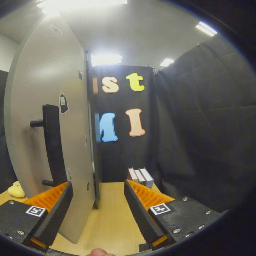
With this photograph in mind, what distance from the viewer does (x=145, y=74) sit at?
986mm

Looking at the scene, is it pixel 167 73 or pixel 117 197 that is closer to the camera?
pixel 117 197

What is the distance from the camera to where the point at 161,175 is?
36.72 inches

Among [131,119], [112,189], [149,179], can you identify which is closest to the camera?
[149,179]

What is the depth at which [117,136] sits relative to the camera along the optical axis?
94.0 cm

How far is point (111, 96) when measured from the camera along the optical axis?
0.927 m

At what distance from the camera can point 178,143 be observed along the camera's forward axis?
841mm

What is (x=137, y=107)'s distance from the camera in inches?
38.20

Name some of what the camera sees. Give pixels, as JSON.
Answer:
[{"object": "open door", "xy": [43, 106]}]

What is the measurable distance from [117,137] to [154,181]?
0.611 m

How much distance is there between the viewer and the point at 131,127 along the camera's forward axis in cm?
96.1

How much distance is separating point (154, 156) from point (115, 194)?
517 millimetres

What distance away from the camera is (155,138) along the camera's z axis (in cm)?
100.2

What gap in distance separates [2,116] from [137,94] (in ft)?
4.209

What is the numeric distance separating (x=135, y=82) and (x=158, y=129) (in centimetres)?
51.1

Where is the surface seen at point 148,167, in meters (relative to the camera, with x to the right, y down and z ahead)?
(0.201, 0.409, 0.988)

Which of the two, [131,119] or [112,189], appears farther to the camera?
[131,119]

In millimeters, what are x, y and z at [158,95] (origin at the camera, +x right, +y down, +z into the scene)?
(292, -331, 992)
